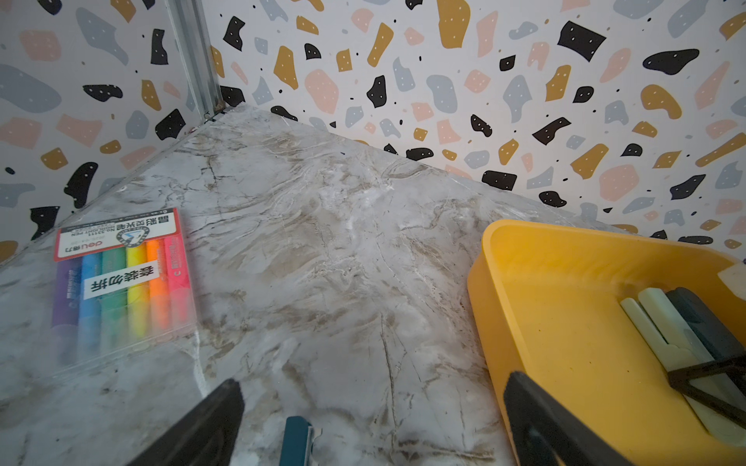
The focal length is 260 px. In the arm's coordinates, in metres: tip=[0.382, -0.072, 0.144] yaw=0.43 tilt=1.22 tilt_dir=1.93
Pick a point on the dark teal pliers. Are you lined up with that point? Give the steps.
Dark teal pliers: pixel (296, 439)
Spot straight below the gripper: (332, 445)
Error right in the picture ≈ -0.025 m
Error up in the picture ≈ 0.000 m
Picture right, in the arm's axes = (cos(yaw), sin(yaw)) = (cos(0.43), sin(0.43)) = (0.909, 0.417)
Picture up, in the arm's axes = (-sin(yaw), cos(yaw)) = (-0.417, 0.909)
Move = error right * picture right + error up * picture up = -0.025 * (0.909, 0.417) + 0.000 * (-0.417, 0.909) = (-0.023, -0.010) m
Target = tip + move = (0.382, -0.072) + (-0.023, -0.010) = (0.359, -0.082) m
Length of the move = sqrt((-0.023)^2 + (-0.010)^2) = 0.025 m
Lined up (within 0.02 m)? 0.025 >= 0.02, so no
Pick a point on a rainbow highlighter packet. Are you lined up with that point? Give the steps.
Rainbow highlighter packet: pixel (121, 273)
Spot straight below the gripper: (332, 445)
Error right in the picture ≈ -0.189 m
Error up in the picture ≈ 0.104 m
Picture right, in the arm's axes = (cos(yaw), sin(yaw)) = (cos(0.43), sin(0.43)) = (0.909, 0.417)
Picture up, in the arm's axes = (-sin(yaw), cos(yaw)) = (-0.417, 0.909)
Move = error right * picture right + error up * picture up = -0.189 * (0.909, 0.417) + 0.104 * (-0.417, 0.909) = (-0.215, 0.016) m
Target = tip + move = (0.382, -0.072) + (-0.215, 0.016) = (0.167, -0.056) m
Length of the move = sqrt((-0.215)^2 + 0.016^2) = 0.216 m
Lined up (within 0.02 m)? 0.216 >= 0.02, so no
